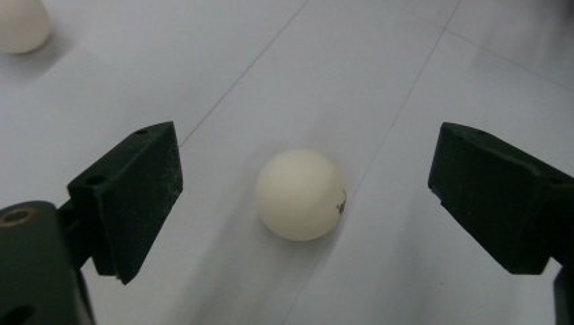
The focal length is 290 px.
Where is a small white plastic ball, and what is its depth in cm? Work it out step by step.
Pixel: (298, 194)
Edge pixels: (300, 149), (300, 240)
Apparent size = 240 - 149 = 91 px
Physical size ≈ 3.9 cm
Distance from the camera = focal length × physical size / apparent size = 290 × 3.9 / 91 = 12.4 cm
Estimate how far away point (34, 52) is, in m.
0.175
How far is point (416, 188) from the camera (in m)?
0.160
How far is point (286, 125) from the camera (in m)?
0.169
